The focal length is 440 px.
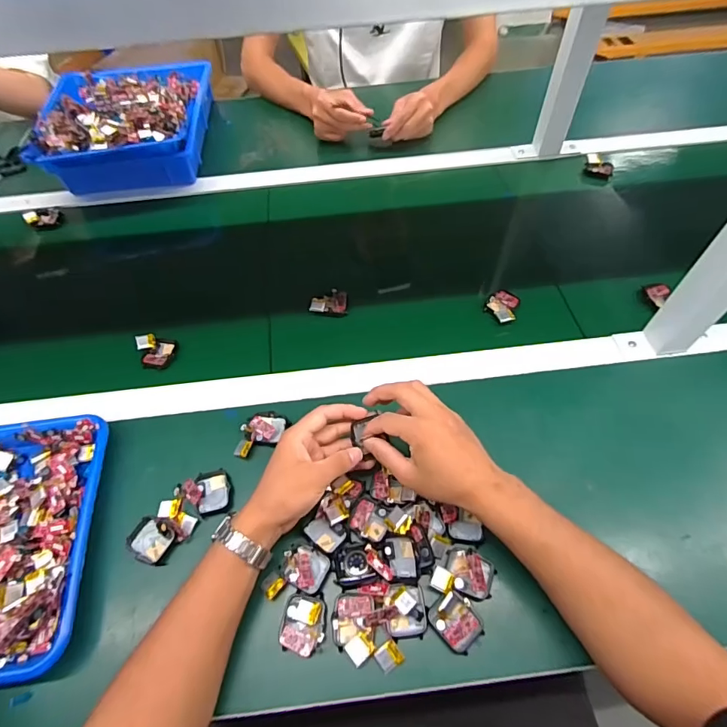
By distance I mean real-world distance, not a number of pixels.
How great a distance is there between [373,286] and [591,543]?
952 millimetres

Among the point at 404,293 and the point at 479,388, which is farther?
the point at 404,293

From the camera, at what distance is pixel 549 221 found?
927mm

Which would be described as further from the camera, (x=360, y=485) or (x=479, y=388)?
(x=479, y=388)

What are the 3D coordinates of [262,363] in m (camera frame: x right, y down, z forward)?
(-0.132, 0.000, 0.576)

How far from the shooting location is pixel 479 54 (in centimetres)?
88.4

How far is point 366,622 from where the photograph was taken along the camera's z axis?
39.6 cm

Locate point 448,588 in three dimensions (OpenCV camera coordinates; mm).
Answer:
(77, 206, 406)

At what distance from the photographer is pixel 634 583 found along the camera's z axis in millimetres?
352

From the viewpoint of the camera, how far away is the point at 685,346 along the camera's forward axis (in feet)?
1.76

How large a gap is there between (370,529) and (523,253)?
75.9cm

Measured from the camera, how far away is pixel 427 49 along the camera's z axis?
935 mm

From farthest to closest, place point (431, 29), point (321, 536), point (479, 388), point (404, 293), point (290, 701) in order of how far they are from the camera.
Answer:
point (404, 293)
point (431, 29)
point (479, 388)
point (321, 536)
point (290, 701)

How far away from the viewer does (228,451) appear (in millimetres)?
505

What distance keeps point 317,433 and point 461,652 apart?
232 mm

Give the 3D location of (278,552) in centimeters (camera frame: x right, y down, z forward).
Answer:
(-8.2, 18.3, 42.8)

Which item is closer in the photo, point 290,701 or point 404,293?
point 290,701

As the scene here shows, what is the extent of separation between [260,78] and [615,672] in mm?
1040

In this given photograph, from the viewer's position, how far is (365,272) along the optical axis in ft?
4.07

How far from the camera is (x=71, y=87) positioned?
2.682ft

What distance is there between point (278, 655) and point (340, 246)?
101.2cm

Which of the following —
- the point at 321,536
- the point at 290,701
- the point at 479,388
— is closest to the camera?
the point at 290,701

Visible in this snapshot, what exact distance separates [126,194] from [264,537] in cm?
65.5
